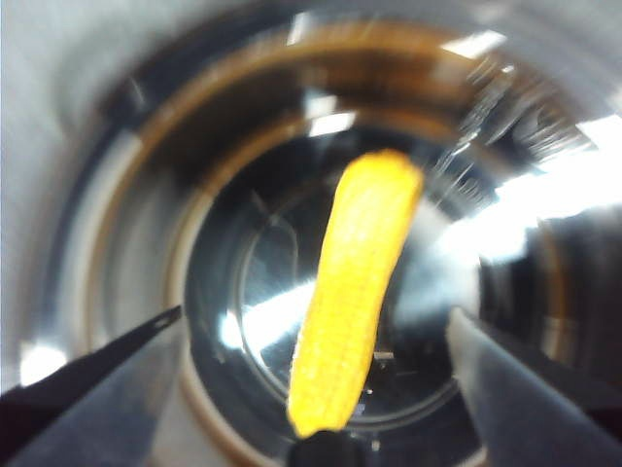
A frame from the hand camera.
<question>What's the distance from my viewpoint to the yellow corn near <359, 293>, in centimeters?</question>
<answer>17.7 cm</answer>
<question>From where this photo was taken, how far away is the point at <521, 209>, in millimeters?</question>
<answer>233 mm</answer>
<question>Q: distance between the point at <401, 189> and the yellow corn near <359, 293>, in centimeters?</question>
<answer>4.7 cm</answer>
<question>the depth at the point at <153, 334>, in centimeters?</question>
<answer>10.8 cm</answer>
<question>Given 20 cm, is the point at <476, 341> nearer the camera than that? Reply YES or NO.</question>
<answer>YES</answer>
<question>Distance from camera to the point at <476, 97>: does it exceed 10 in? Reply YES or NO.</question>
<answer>NO</answer>
